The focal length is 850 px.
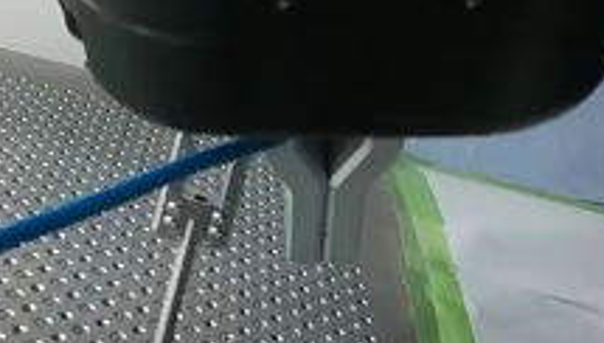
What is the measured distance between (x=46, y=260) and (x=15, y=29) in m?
0.81

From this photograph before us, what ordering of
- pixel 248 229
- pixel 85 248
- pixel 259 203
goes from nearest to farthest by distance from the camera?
1. pixel 85 248
2. pixel 248 229
3. pixel 259 203

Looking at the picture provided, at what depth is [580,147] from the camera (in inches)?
37.65

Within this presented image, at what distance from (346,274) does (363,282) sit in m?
0.01

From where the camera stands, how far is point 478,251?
2.265 feet

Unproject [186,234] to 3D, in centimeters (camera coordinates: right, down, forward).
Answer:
(-4.8, 2.7, 35.6)

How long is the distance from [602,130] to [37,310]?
0.73 metres

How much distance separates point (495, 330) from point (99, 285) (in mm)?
269

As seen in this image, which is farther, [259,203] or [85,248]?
[259,203]

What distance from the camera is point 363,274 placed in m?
0.59

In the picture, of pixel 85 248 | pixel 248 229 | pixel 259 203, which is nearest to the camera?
pixel 85 248

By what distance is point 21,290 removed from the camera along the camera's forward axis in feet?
1.52

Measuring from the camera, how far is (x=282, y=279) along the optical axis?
1.824ft

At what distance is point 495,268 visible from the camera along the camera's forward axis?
2.207 feet

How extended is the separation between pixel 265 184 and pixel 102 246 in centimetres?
18.5

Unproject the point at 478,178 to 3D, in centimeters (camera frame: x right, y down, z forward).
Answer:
(17.7, 0.7, 86.4)

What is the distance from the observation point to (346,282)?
0.57 meters

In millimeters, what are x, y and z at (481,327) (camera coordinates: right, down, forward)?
(120, 105, 577)

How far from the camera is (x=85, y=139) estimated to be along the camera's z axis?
0.66m

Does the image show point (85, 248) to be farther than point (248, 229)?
No

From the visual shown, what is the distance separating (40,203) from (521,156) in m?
0.55

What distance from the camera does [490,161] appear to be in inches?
35.71
